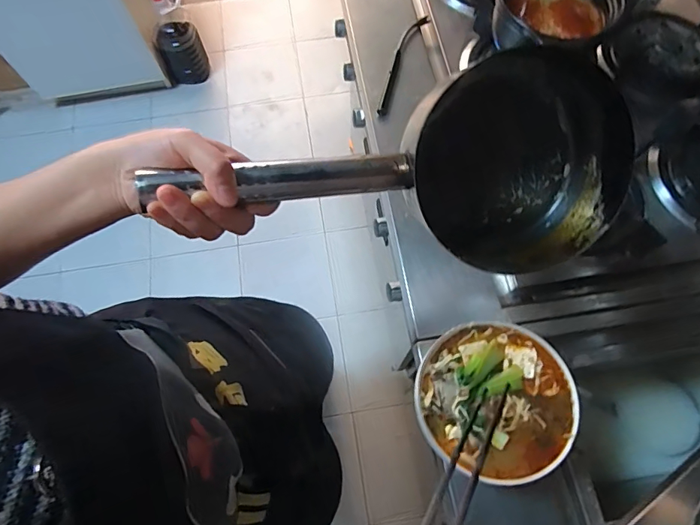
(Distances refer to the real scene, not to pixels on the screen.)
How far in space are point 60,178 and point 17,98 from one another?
180.6 cm

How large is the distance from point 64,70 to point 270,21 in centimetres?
81.5

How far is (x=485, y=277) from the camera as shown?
62.0 cm

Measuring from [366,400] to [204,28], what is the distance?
1.537m

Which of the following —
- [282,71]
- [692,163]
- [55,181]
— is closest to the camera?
[55,181]

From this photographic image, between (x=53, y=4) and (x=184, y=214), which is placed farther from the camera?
(x=53, y=4)

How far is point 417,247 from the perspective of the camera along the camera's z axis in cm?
64.4

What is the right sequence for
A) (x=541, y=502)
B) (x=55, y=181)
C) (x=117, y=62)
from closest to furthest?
(x=55, y=181)
(x=541, y=502)
(x=117, y=62)

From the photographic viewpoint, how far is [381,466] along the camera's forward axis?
4.046 ft

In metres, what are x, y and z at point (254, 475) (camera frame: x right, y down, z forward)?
(-0.084, 0.188, 0.388)

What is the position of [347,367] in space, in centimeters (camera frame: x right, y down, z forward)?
(-0.8, 32.7, 136.5)

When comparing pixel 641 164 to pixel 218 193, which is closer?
pixel 218 193

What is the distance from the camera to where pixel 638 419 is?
766mm

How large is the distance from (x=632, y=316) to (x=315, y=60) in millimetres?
1563

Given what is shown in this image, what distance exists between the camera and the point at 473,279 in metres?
0.624

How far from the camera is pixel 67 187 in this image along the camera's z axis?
324 millimetres

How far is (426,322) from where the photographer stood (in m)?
0.665

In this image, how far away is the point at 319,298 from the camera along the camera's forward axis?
143.5 centimetres

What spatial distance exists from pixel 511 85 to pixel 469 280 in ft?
0.964

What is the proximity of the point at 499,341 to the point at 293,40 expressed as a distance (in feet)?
5.534

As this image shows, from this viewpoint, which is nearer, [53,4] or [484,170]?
[484,170]

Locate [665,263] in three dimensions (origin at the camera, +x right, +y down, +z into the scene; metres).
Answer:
(0.457, 0.002, 0.638)

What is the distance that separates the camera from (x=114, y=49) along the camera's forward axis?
1581 millimetres
